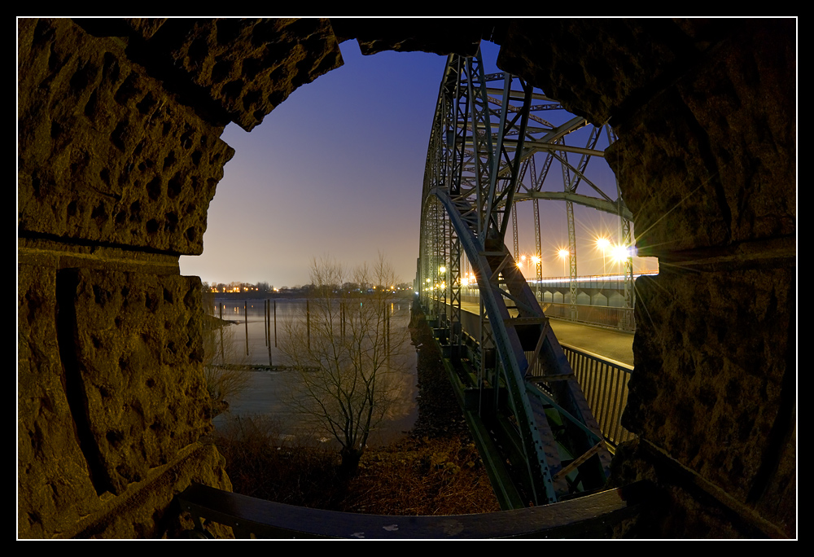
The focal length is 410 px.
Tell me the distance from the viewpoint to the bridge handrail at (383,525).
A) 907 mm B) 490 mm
A) 907 mm

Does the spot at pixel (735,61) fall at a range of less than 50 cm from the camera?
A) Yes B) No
B) No

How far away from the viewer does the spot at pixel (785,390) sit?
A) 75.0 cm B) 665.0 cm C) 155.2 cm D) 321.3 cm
A) 75.0 cm

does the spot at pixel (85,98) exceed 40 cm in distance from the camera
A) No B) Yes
B) Yes

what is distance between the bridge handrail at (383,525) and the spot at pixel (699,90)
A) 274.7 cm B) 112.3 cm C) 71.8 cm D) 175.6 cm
B) 112.3 cm

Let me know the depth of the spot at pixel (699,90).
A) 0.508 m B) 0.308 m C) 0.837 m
C) 0.837 m

